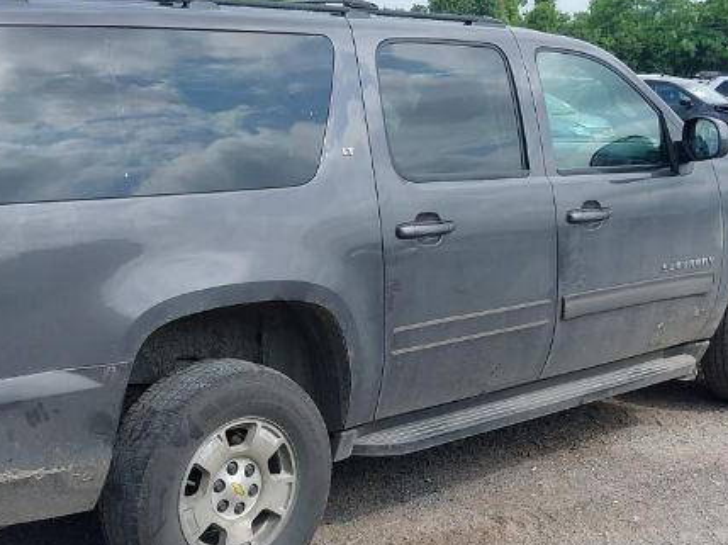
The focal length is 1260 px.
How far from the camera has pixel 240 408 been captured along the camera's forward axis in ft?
13.2

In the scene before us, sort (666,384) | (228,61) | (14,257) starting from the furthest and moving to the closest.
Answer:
(666,384) > (228,61) > (14,257)

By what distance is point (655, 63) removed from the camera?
233 feet

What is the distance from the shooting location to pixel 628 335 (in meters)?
5.57

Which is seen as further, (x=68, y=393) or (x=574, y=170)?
(x=574, y=170)

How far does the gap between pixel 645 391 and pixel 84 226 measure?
4.06 meters

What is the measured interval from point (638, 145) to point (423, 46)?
1.31 m

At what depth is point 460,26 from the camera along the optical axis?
5.14m

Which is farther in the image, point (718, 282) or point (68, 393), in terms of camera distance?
point (718, 282)

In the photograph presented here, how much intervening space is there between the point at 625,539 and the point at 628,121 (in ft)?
6.39

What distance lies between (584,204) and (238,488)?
2.00m

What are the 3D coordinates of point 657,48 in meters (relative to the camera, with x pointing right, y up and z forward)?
(16.36, 12.47, 70.55)

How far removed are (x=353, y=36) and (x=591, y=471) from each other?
2224mm

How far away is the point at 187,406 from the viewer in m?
3.90

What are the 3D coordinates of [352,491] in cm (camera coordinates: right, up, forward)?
(-5, -94, 535)

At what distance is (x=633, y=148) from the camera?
5652 millimetres

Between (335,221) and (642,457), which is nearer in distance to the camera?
(335,221)

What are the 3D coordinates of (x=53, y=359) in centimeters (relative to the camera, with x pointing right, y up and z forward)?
(-91, -25, 367)

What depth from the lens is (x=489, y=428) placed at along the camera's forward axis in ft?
16.2

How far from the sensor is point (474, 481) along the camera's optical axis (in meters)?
5.43

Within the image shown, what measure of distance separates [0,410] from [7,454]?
138 millimetres

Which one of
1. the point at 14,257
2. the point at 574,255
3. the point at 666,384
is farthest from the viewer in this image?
the point at 666,384

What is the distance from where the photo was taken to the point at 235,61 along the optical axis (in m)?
4.27
